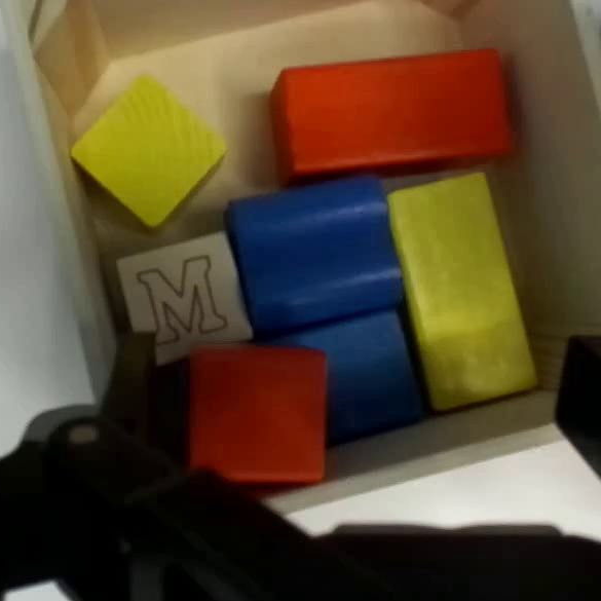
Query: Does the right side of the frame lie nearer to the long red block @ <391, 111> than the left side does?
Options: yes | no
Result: yes
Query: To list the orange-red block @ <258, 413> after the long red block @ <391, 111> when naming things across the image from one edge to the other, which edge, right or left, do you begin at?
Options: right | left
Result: right
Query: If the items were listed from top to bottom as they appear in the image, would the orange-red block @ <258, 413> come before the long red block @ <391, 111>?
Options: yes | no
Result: no
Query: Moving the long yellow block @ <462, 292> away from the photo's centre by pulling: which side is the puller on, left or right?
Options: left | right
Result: right
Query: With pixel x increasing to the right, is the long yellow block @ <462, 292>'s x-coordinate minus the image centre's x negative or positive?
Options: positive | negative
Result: positive
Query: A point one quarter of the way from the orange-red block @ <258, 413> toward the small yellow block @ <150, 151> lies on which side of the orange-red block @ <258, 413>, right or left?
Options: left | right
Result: left
